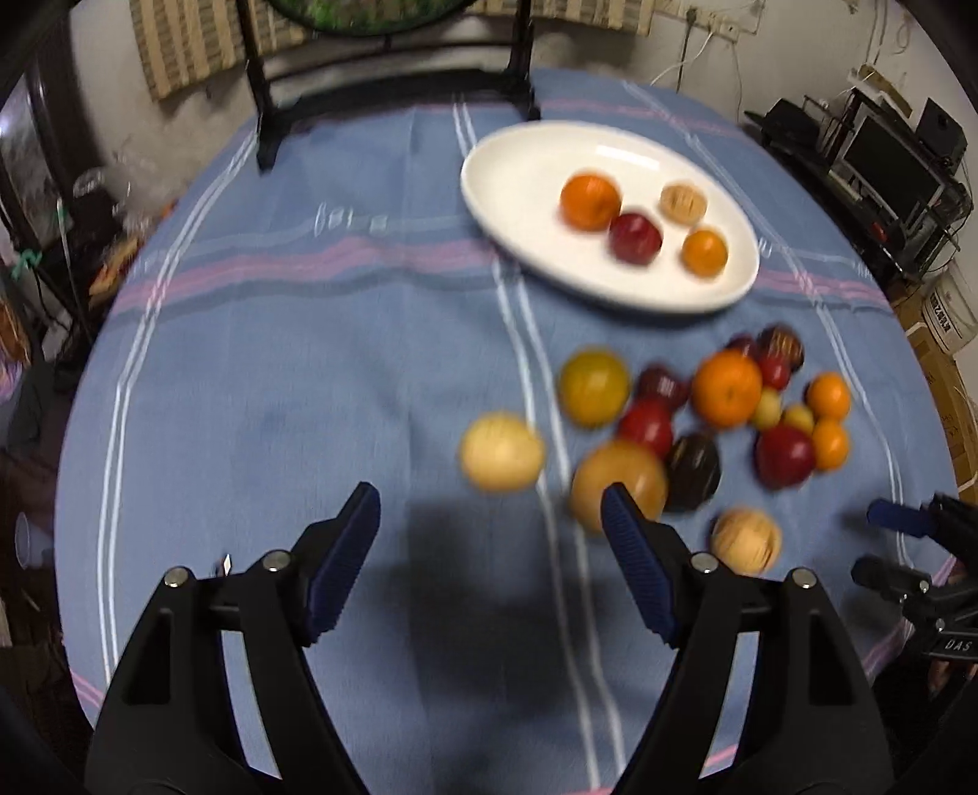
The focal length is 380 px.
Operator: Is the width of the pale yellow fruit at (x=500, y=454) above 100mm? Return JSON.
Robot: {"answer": false}
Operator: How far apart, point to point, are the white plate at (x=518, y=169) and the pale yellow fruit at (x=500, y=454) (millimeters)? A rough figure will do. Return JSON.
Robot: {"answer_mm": 263}
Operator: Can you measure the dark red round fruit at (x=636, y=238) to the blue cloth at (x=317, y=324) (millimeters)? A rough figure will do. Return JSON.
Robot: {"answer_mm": 219}
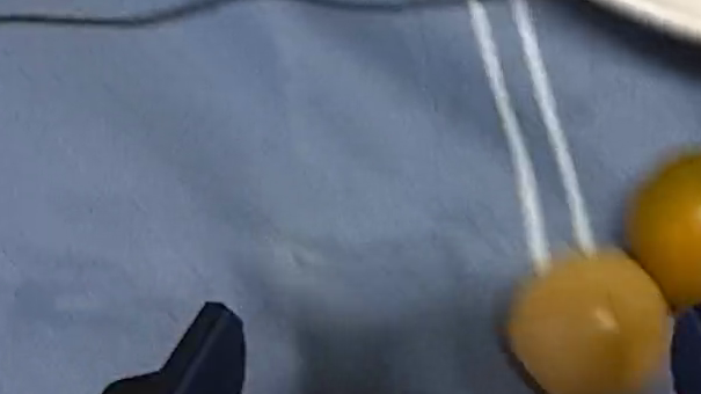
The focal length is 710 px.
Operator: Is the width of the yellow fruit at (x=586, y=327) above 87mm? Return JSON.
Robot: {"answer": false}
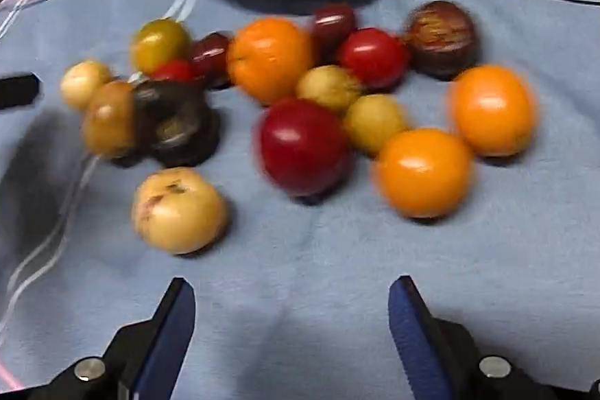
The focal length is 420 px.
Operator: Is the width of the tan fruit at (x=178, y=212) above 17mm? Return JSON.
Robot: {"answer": true}
